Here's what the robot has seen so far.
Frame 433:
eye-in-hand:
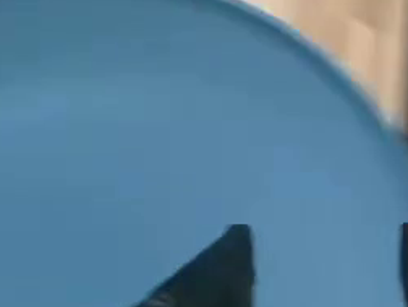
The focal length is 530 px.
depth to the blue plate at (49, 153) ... 19.8 centimetres
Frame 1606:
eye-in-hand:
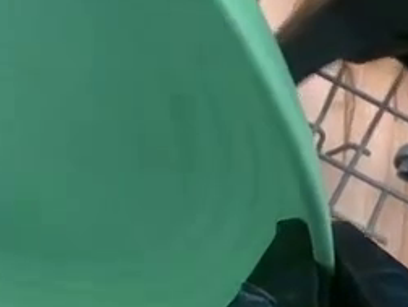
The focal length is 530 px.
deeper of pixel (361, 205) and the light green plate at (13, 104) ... pixel (361, 205)
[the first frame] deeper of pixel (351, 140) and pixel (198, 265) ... pixel (351, 140)
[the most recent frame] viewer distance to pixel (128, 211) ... 14.2 centimetres
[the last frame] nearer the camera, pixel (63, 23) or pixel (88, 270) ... pixel (63, 23)
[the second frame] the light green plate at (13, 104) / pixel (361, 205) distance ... 28.8 centimetres
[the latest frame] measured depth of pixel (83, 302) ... 16.5 centimetres
